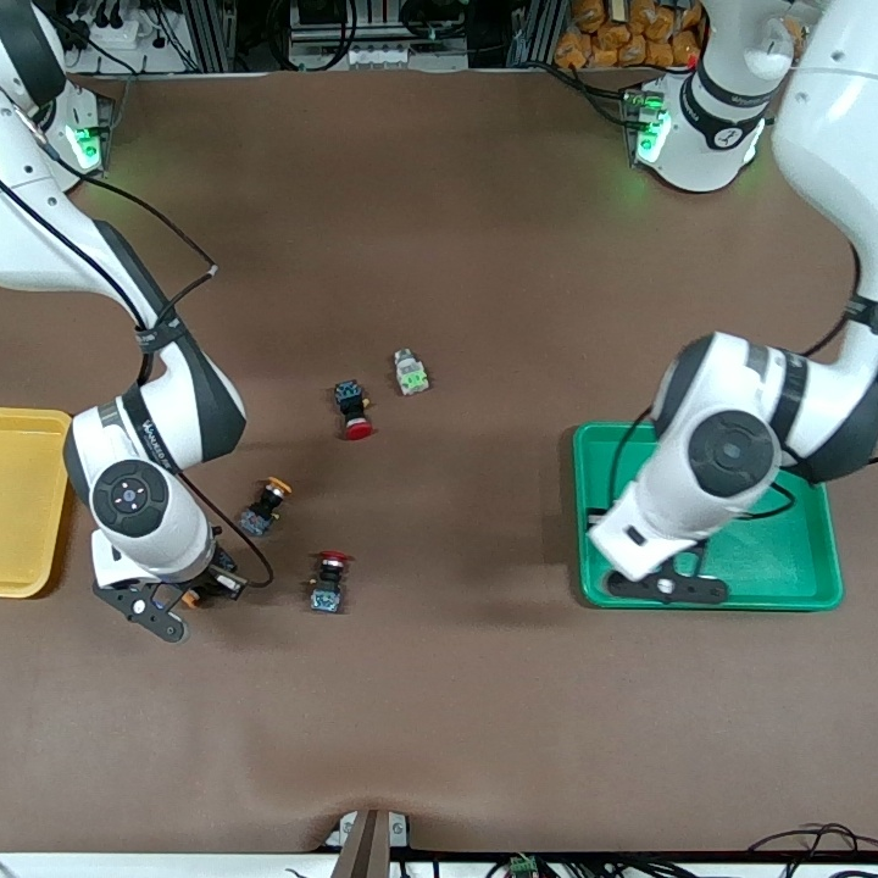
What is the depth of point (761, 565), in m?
1.056
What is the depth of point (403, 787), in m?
0.956
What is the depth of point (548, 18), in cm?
203.0
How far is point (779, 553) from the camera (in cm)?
105.9
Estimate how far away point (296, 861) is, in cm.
94.5
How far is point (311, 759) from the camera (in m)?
0.983
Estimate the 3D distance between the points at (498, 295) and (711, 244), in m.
0.346
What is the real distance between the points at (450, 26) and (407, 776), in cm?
189.3
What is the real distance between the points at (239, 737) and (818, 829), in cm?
70.3
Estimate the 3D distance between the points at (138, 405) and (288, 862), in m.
0.576
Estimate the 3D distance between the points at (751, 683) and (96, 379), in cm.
98.2
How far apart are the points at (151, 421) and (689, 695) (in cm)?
73.9
